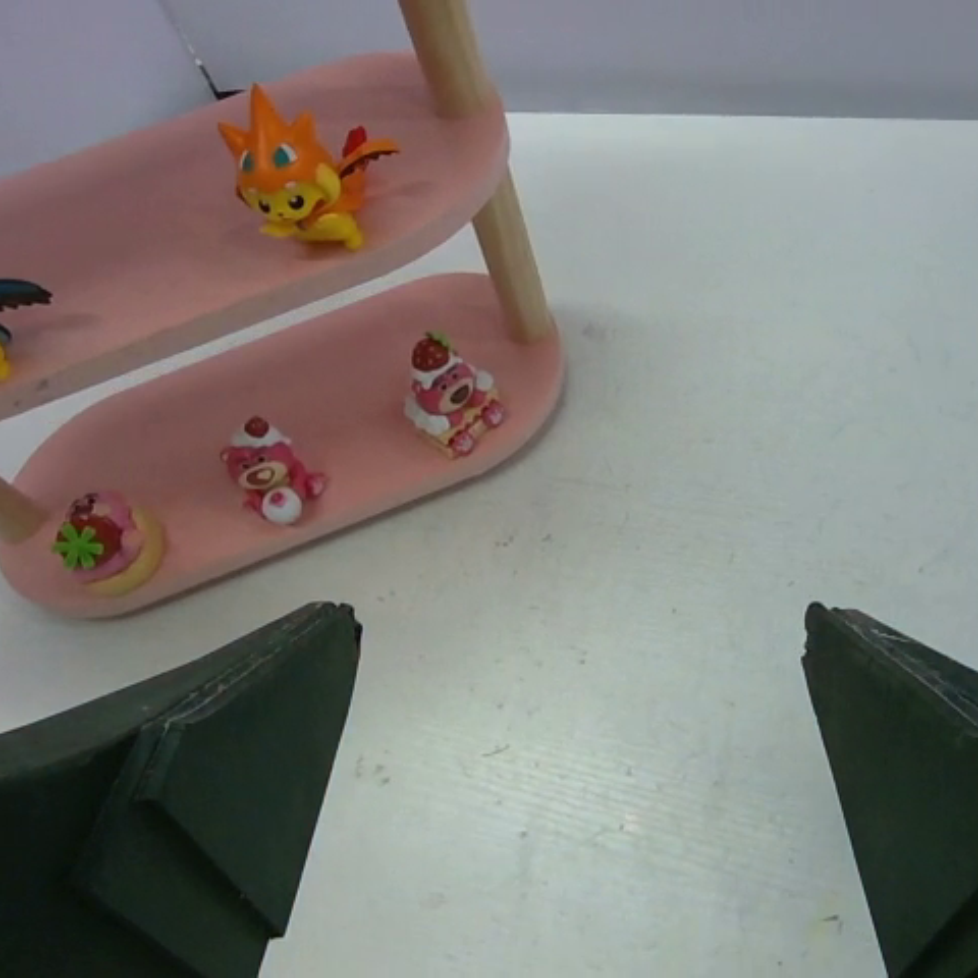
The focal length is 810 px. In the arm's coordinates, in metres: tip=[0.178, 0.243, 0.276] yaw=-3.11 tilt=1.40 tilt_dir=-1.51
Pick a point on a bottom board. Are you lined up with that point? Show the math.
Bottom board: at (324, 377)
Where the gripper would land if lowered straight down: (670, 816)
Error right in the picture ≈ -0.222 m
Error up in the picture ≈ 0.285 m
Picture right, in the arm's axes = (cos(yaw), sin(yaw)) = (cos(-3.11), sin(-3.11)) = (-1.000, -0.032)
Picture up, in the arm's axes = (-sin(yaw), cos(yaw)) = (0.032, -1.000)
Move = error right · picture right + error up · picture up = -0.222 · (-1.000, -0.032) + 0.285 · (0.032, -1.000) = (0.231, -0.278) m
New position = tip + move = (0.178, 0.243) + (0.231, -0.278) = (0.409, -0.035) m
Distance to move = √(0.231² + (-0.278)²) = 0.361 m
Lined up (within 0.02 m)? 0.361 ≥ 0.02, so no
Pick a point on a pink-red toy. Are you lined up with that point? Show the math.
Pink-red toy: at (261, 459)
Where the gripper would land if lowered straight down: (670, 816)
Error right in the picture ≈ -0.219 m
Error up in the picture ≈ 0.186 m
Picture right, in the arm's axes = (cos(yaw), sin(yaw)) = (cos(-3.11), sin(-3.11)) = (-1.000, -0.032)
Picture up, in the arm's axes = (-sin(yaw), cos(yaw)) = (0.032, -1.000)
Move = error right · picture right + error up · picture up = -0.219 · (-1.000, -0.032) + 0.186 · (0.032, -1.000) = (0.225, -0.179) m
New position = tip + move = (0.178, 0.243) + (0.225, -0.179) = (0.403, 0.064) m
Distance to move = √(0.225² + (-0.179)²) = 0.288 m
Lined up (within 0.02 m)? 0.288 ≥ 0.02, so no
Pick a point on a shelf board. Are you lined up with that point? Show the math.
Shelf board: at (133, 229)
Where the gripper would land if lowered straight down: (670, 816)
Error right in the picture ≈ -0.238 m
Error up in the picture ≈ 0.248 m
Picture right, in the arm's axes = (cos(yaw), sin(yaw)) = (cos(-3.11), sin(-3.11)) = (-1.000, -0.032)
Picture up, in the arm's axes = (-sin(yaw), cos(yaw)) = (0.032, -1.000)
Move = error right · picture right + error up · picture up = -0.238 · (-1.000, -0.032) + 0.248 · (0.032, -1.000) = (0.246, -0.240) m
New position = tip + move = (0.178, 0.243) + (0.246, -0.240) = (0.424, 0.003) m
Distance to move = √(0.246² + (-0.240)²) = 0.344 m
Lined up (within 0.02 m)? 0.344 ≥ 0.02, so no
